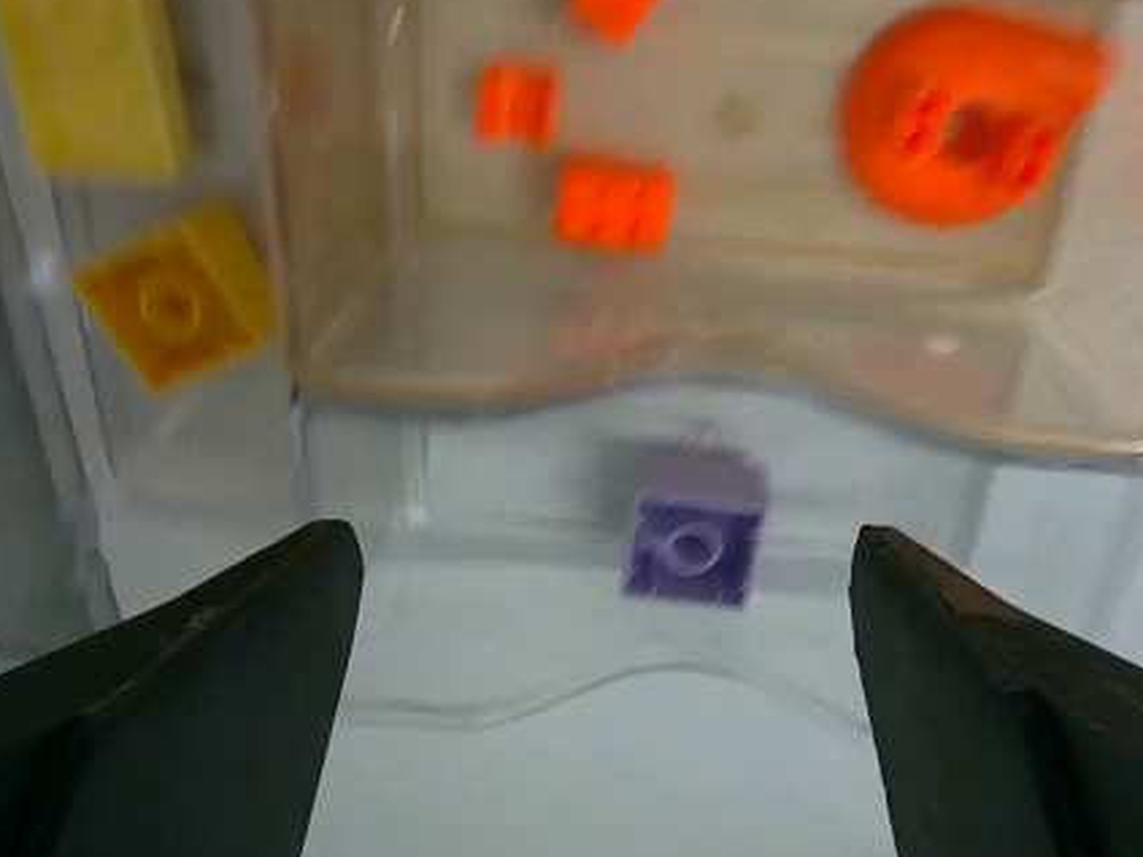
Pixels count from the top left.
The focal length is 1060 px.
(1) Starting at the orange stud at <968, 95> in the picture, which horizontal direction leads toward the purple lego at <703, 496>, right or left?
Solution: Left.
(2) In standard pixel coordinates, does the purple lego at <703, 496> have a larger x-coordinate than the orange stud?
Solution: No.
